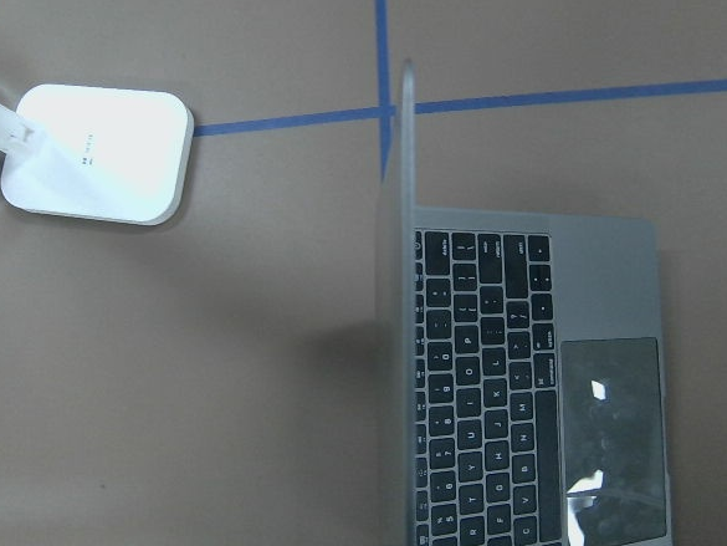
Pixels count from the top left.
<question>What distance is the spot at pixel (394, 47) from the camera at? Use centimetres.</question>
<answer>49.9 cm, roughly.</answer>
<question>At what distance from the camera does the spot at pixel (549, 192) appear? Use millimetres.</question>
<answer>The depth is 454 mm.</answer>
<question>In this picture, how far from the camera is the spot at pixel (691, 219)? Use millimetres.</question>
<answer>Close to 437 mm.</answer>
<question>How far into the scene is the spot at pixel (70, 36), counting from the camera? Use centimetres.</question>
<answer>55.9 cm.</answer>
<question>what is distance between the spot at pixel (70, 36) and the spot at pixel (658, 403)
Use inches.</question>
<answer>Close to 24.0 in.</answer>
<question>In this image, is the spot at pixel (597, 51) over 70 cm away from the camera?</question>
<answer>no</answer>
